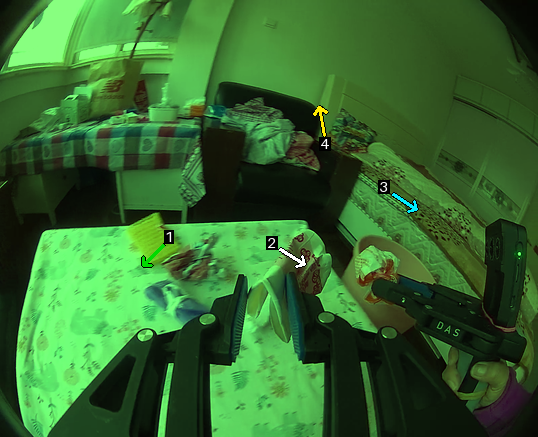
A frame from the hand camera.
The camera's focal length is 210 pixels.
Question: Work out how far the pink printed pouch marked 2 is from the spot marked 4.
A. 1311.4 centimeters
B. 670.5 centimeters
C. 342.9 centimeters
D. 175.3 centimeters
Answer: D

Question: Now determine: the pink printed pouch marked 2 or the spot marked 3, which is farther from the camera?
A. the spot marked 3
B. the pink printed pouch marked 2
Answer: A

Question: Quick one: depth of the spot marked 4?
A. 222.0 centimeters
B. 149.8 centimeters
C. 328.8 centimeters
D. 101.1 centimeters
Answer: B

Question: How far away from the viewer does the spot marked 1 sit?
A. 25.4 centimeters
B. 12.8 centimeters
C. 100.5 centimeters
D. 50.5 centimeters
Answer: A

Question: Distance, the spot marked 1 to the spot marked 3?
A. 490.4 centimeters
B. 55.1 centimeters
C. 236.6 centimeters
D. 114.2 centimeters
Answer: D

